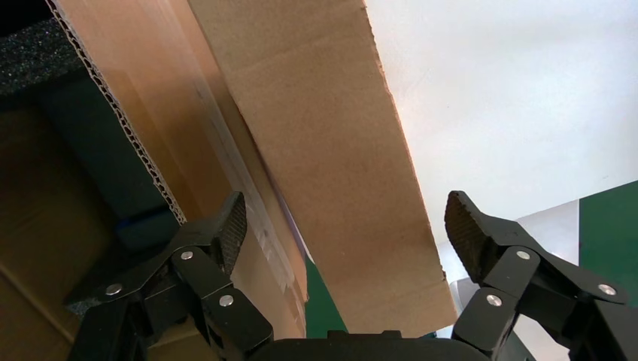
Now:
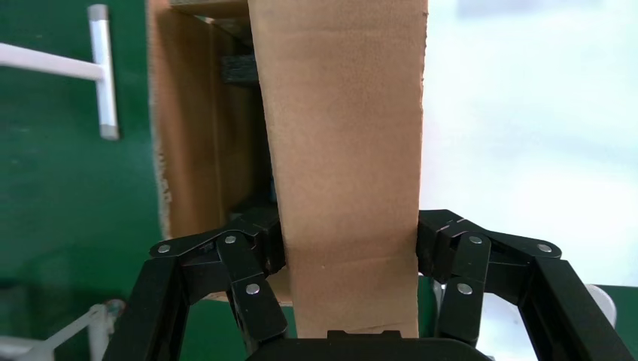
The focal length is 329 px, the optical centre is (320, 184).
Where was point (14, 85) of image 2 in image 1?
out of view
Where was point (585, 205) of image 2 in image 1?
[523, 116]
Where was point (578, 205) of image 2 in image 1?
[515, 119]
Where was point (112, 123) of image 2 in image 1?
out of view
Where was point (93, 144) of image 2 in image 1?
out of view
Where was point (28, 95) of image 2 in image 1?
out of view
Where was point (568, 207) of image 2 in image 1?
[503, 125]
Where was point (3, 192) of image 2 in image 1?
out of view
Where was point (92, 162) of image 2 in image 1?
out of view
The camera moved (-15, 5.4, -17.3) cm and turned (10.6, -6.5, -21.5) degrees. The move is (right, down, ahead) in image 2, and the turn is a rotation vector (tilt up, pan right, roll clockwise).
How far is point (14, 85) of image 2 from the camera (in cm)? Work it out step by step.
Same point in image 1: out of view, so can't triangulate
Depth ≈ 132.5 cm
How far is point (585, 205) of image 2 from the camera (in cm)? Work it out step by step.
Same point in image 1: (523, 116)
Lens distortion: small
With the camera's turn undone = (523, 116) rotated by (-10.6, 6.5, 21.5) degrees = (579, 266)
Shift in y = 266 - 205 = 61 px
Pixels from centre = 266 - 184 = 82 px
Depth = (focal length * move down - pixels from centre * move ahead) / shift = (329 * 5.4 - 82 * (-17.3)) / 61 = (1776.6 - (-1418.6)) / 61 = 3195.2 / 61 = 52.4 cm
